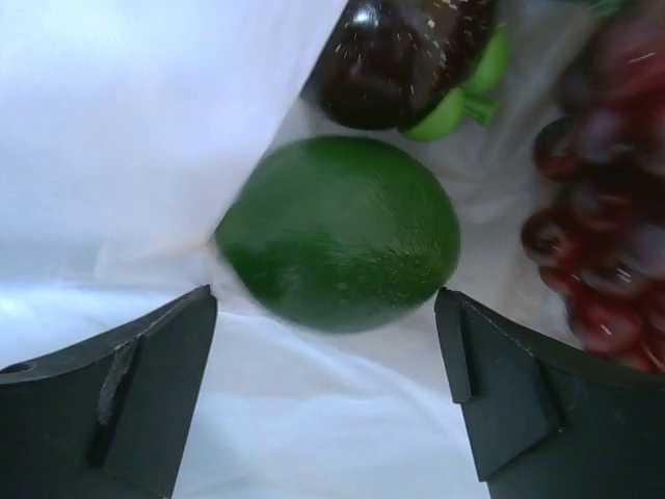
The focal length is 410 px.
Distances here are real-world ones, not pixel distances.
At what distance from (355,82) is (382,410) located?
16.7 cm

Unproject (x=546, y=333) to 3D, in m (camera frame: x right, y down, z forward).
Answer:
(0.093, 0.037, 0.177)

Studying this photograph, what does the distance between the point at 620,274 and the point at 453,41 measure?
0.278ft

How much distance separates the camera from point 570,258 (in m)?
0.134

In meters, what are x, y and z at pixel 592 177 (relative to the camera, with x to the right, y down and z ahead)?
(0.078, -0.022, 0.122)

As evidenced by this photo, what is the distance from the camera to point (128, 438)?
3.41 inches

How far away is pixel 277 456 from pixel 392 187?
0.197m

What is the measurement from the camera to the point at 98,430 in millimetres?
76

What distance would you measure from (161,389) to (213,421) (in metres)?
0.163

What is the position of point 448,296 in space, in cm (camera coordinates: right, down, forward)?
(3.8, 1.6, 13.4)

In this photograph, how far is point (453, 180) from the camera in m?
0.159

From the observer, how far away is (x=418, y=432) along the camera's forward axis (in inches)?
8.48

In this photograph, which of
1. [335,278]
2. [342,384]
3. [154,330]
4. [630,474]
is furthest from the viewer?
[342,384]

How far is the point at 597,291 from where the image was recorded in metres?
0.132

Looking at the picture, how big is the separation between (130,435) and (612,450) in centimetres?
9.1

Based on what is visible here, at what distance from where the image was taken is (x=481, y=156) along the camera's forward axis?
154mm

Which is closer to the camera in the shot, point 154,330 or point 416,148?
point 154,330

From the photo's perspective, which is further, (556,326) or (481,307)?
(556,326)

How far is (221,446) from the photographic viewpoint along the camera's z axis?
25.3 centimetres

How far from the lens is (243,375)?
0.742 feet

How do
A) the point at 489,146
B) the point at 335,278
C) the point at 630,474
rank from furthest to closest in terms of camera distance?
the point at 489,146
the point at 335,278
the point at 630,474

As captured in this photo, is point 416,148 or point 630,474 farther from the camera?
point 416,148

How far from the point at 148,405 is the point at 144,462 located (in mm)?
14
